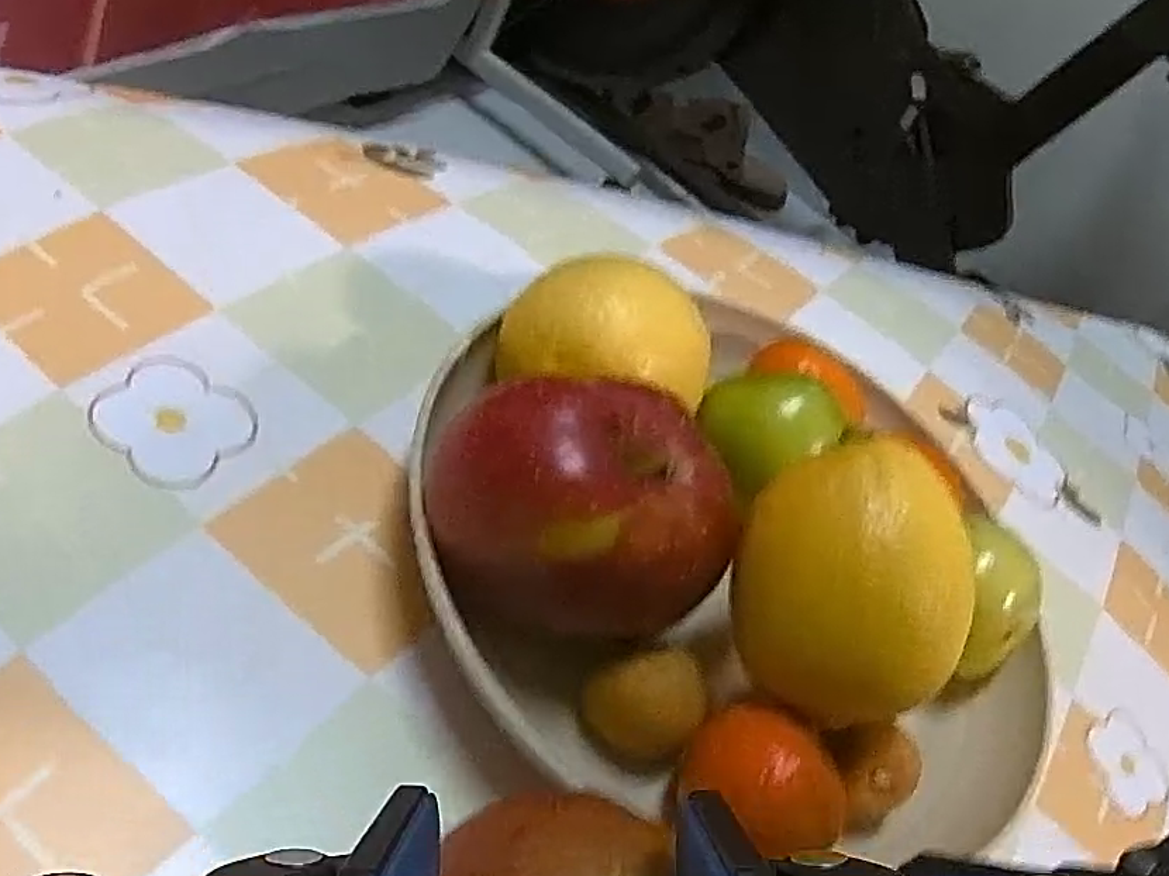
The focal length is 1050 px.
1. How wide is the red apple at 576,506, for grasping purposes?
My estimate is 67mm.
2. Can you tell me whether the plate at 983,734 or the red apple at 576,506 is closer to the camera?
The red apple is closest.
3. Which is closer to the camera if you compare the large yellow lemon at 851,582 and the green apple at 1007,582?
The large yellow lemon, I think.
